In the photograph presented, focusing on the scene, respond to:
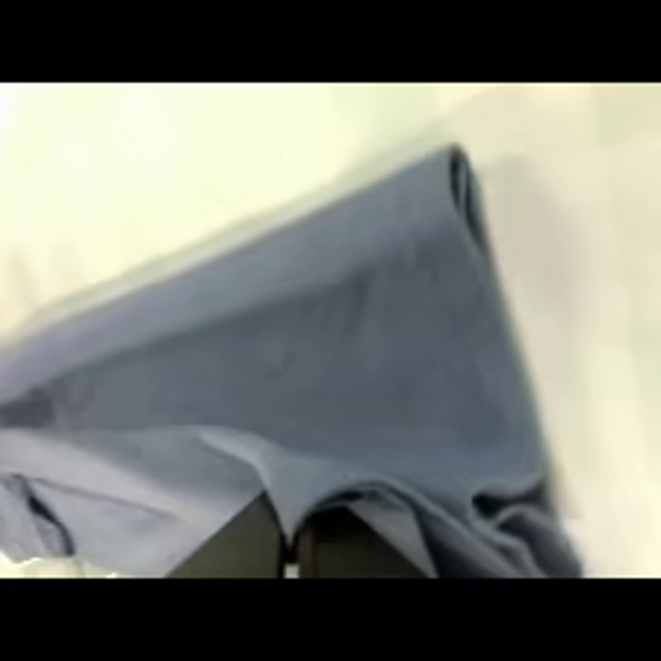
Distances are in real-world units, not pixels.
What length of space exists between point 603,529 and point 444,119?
11.9cm

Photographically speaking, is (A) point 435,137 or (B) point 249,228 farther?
(B) point 249,228

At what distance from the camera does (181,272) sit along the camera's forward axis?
299 millimetres

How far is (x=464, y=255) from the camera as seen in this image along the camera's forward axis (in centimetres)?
19.0

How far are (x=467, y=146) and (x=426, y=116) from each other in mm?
15

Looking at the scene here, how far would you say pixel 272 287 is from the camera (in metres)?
0.250

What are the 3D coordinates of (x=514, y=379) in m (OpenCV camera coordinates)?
(0.065, 0.003, 0.192)

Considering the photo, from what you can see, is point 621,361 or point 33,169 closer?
point 621,361

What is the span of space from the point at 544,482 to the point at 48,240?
0.309m

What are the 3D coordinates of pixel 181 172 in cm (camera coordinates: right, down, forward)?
(-4.3, -7.9, 27.5)

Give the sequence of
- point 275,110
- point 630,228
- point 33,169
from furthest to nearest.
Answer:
point 33,169 → point 275,110 → point 630,228

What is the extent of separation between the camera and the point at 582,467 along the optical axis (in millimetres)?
183

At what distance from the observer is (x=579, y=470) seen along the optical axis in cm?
18.4

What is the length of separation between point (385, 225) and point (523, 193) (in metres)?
0.047

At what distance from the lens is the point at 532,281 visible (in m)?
0.176

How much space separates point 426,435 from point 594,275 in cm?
7.9

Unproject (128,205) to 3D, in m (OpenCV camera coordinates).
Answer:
(-0.074, -0.076, 0.315)

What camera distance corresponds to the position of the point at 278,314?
25.2 cm

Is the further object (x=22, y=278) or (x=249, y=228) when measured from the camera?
(x=22, y=278)

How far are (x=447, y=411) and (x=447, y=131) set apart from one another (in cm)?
8.4

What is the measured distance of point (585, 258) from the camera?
16.2 cm

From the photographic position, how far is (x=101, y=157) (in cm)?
31.6

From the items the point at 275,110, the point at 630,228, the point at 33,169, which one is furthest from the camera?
the point at 33,169
